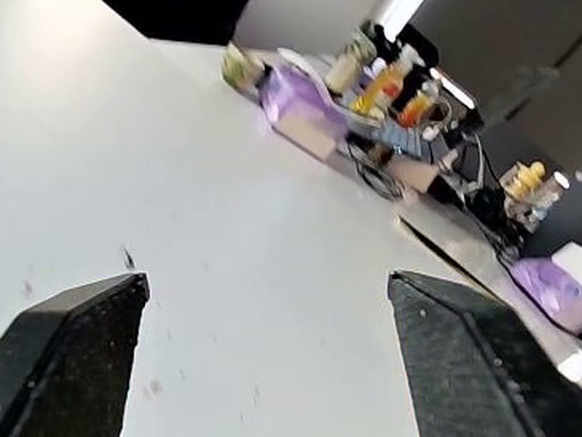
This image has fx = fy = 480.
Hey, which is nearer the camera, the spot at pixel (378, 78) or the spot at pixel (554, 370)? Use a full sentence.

Weighing the spot at pixel (378, 78) against the spot at pixel (554, 370) for camera distance, the nearer is the spot at pixel (554, 370).

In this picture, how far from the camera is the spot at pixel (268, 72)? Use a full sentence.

The image puts the spot at pixel (268, 72) at a depth of 749 mm.

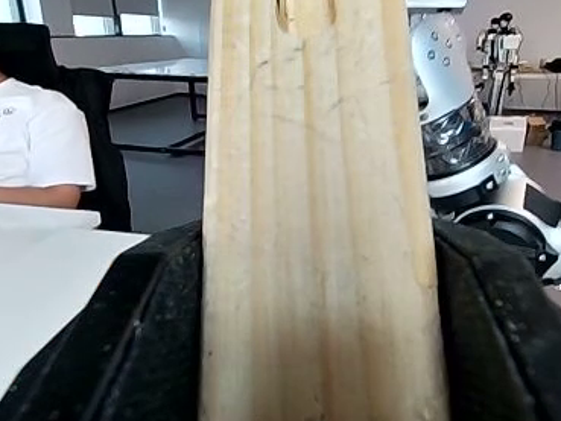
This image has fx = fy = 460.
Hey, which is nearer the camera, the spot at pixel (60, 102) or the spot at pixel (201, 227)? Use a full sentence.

Weighing the spot at pixel (60, 102) against the spot at pixel (201, 227) for camera distance, the nearer is the spot at pixel (201, 227).

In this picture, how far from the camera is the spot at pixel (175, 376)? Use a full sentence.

The image puts the spot at pixel (175, 376) at a depth of 66 mm.

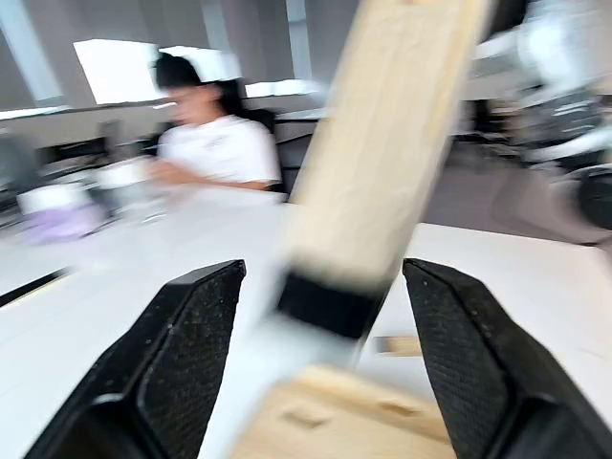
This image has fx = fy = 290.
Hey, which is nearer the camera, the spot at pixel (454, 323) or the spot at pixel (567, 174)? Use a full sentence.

Weighing the spot at pixel (454, 323) against the spot at pixel (567, 174) for camera distance, the nearer is the spot at pixel (454, 323).

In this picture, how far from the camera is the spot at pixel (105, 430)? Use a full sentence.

The image puts the spot at pixel (105, 430) at a depth of 48 mm.

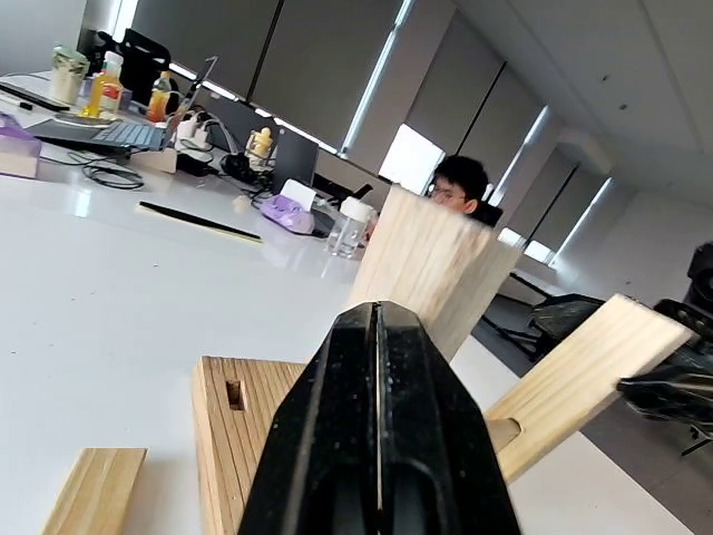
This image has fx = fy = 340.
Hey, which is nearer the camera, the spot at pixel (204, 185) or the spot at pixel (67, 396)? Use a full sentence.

Weighing the spot at pixel (204, 185) against the spot at pixel (67, 396) for camera distance, the nearer is the spot at pixel (67, 396).

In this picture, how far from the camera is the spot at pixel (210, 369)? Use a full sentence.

The image puts the spot at pixel (210, 369) at a depth of 279 mm.

